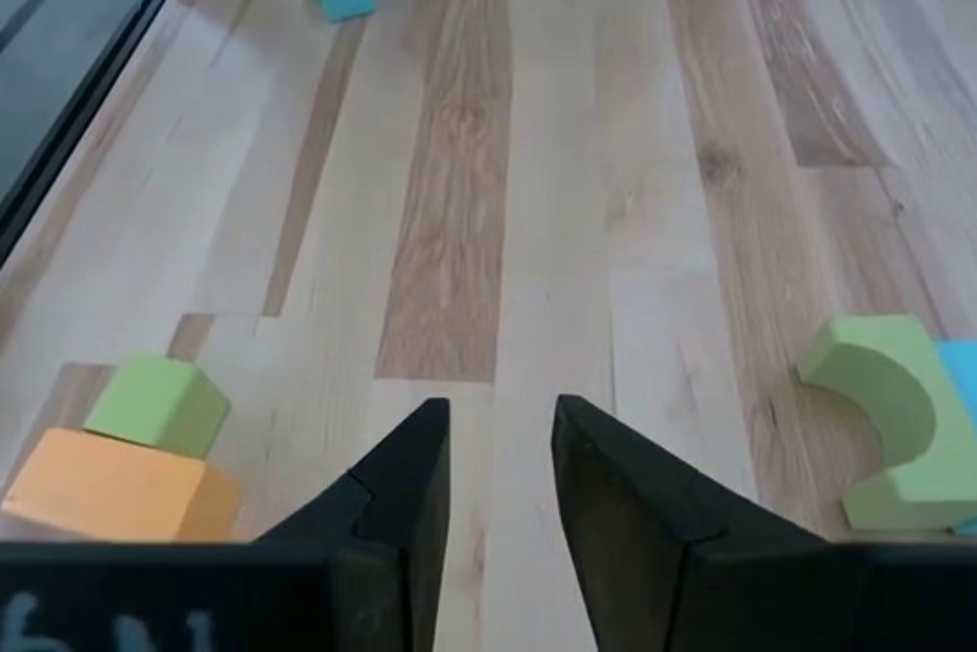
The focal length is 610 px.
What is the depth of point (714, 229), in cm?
25.6
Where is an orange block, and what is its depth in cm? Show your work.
Pixel: (114, 491)
Opposite edges: (22, 467), (233, 521)
Apparent size = sqrt((233 - 22)**2 + (521 - 467)**2) = 218 px
Physical size ~ 6.8 cm
Depth = focal length * physical size / apparent size = 610 * 6.8 / 218 = 19.0 cm
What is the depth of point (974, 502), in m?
0.163
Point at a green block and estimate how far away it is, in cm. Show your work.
Pixel: (160, 409)
Opposite edges: (106, 387), (221, 419)
Apparent size = sqrt((221 - 106)**2 + (419 - 387)**2) = 119 px
Physical size ~ 3.9 cm
Depth = focal length * physical size / apparent size = 610 * 3.9 / 119 = 20.0 cm
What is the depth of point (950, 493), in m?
0.163
